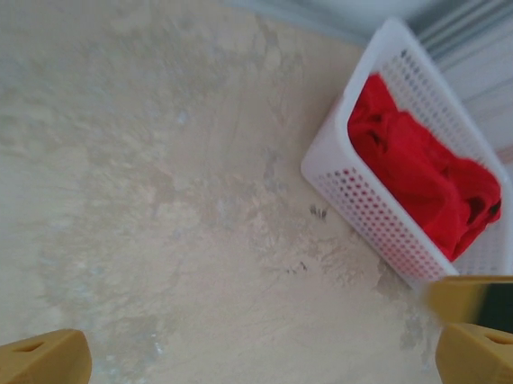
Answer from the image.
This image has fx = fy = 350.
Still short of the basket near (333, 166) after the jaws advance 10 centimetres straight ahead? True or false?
True

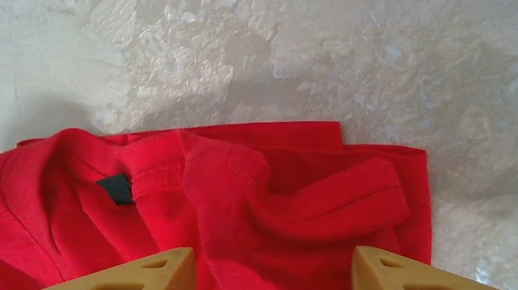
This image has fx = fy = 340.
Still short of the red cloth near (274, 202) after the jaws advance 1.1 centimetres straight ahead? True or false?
True

